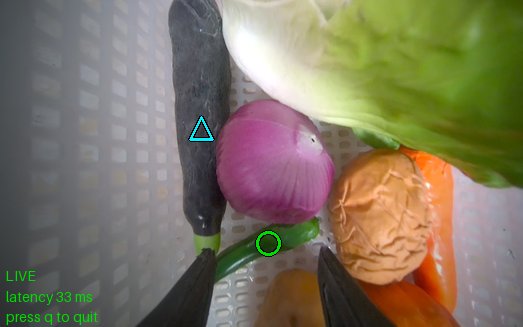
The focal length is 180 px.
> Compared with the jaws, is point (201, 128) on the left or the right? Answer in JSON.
{"estimate": "left"}
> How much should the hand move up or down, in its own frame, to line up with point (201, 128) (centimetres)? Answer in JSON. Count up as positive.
{"up_cm": 5.2}
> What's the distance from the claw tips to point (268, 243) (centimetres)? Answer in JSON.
{"estimate_cm": 3.7}
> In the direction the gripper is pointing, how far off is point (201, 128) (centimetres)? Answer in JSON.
{"estimate_cm": 4.4}
